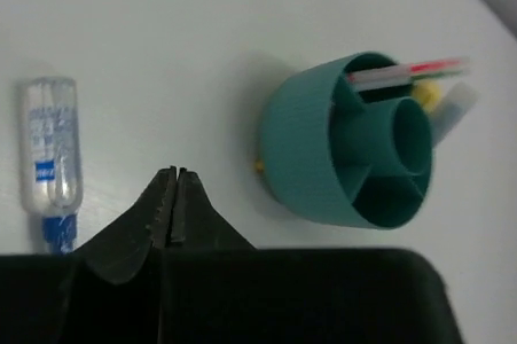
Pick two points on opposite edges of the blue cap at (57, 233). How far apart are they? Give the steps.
Real span ≈ 2.0 cm
Edges: (44, 233), (76, 233)
Span in pixels = 76 - 44 = 32 px
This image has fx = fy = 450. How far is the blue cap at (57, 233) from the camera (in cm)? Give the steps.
Distance = focal length × real span / span in pixels = 450 × 2.0 / 32 = 28.1 cm
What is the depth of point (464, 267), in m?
0.57
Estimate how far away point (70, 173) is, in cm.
29.3
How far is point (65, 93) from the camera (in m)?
0.30
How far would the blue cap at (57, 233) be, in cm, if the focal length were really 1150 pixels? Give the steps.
Distance = focal length × real span / span in pixels = 1150 × 2.0 / 32 = 71.9 cm
